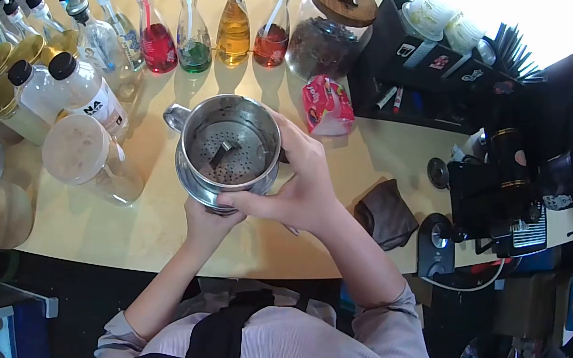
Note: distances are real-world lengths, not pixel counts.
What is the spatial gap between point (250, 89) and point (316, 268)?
38.0cm

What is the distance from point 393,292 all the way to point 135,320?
39.0cm

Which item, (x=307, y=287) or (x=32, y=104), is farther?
(x=307, y=287)

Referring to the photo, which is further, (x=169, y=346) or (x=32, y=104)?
(x=32, y=104)

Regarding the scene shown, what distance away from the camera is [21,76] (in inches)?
10.07

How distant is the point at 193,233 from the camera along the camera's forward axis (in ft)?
1.328

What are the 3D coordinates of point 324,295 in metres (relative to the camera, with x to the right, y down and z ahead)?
(0.099, 0.272, 0.632)

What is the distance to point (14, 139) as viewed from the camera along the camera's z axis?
0.408 metres

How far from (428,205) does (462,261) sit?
0.171 meters

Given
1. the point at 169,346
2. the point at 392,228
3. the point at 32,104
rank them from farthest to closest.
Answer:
the point at 392,228 → the point at 32,104 → the point at 169,346

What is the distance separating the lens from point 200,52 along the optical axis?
0.500 m

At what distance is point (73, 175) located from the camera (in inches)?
10.28

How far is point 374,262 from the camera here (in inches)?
12.69

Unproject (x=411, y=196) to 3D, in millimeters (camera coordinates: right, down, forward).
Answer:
(279, 35, 588)

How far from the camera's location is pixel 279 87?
1.925ft

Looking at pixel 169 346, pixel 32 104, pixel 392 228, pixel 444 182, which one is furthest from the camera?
pixel 444 182

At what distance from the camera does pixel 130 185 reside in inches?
17.95

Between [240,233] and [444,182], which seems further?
[444,182]

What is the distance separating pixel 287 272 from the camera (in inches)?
19.59

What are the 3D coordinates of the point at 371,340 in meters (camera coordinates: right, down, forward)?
(0.117, 0.200, 0.309)

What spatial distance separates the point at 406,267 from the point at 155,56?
0.671 metres

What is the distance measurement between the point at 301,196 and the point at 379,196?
0.364m

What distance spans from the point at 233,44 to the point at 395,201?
1.504 ft
